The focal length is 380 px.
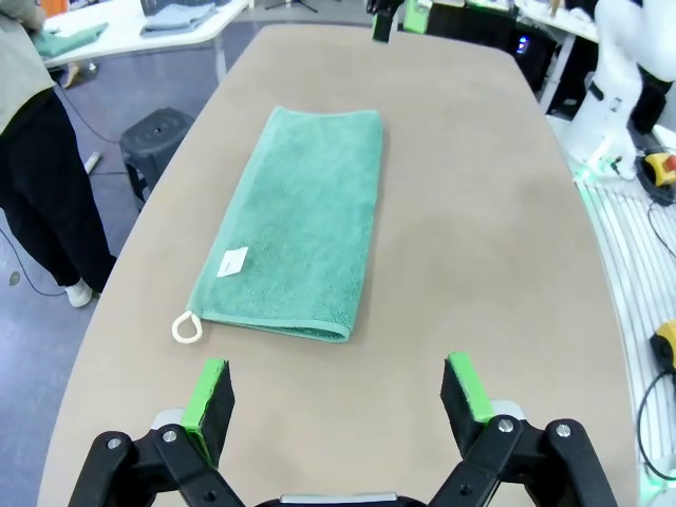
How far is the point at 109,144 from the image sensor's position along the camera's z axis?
184.9cm

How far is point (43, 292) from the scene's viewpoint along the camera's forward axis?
1287 millimetres

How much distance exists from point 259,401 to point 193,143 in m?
0.38

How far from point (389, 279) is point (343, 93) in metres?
0.36

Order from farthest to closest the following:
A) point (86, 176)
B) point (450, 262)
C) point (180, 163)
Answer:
point (86, 176) > point (180, 163) > point (450, 262)

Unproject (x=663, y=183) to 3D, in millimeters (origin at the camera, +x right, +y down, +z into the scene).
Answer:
(841, -198, 709)

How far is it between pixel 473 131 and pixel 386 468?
1.619 feet

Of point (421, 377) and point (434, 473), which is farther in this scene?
point (421, 377)

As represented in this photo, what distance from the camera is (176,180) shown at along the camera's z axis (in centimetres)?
46.8

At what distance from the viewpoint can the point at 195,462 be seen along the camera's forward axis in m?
0.08

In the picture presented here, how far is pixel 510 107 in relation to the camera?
0.61m

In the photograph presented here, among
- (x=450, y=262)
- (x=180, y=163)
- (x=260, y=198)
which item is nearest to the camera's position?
(x=450, y=262)

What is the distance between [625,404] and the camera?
309 millimetres

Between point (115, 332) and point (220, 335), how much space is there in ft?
0.38

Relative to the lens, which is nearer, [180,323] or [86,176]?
[180,323]

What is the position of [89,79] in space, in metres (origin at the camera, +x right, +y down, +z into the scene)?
(-1.950, -1.425, 2.334)

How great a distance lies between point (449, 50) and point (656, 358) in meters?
0.75

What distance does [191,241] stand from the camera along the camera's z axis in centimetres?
41.0

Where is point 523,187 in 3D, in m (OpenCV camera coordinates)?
(0.261, -0.102, 0.485)

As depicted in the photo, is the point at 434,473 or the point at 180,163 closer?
the point at 434,473

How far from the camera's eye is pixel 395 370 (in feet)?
1.10

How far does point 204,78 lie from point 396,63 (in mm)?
2005

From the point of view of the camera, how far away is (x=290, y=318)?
34.8 cm
